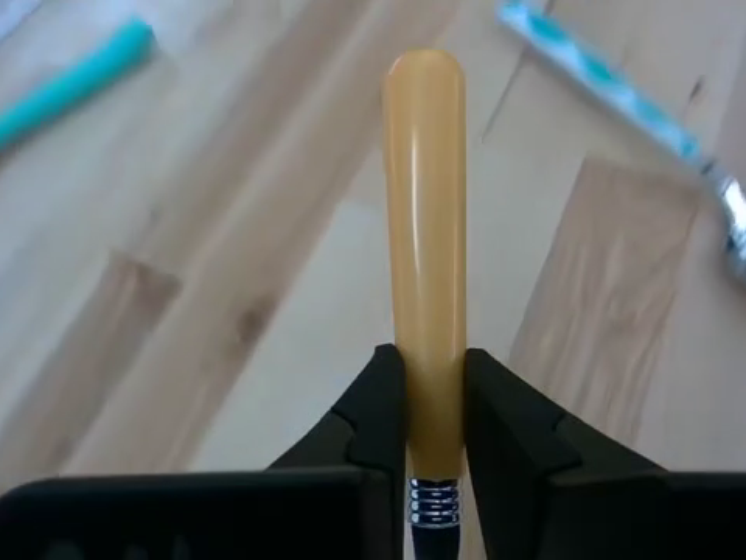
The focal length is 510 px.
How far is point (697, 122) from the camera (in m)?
0.207
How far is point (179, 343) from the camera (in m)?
0.196
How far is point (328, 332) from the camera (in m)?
0.189
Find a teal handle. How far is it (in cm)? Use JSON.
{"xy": [90, 77], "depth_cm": 25.8}
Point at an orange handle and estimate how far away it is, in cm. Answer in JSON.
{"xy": [425, 80], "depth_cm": 9.4}
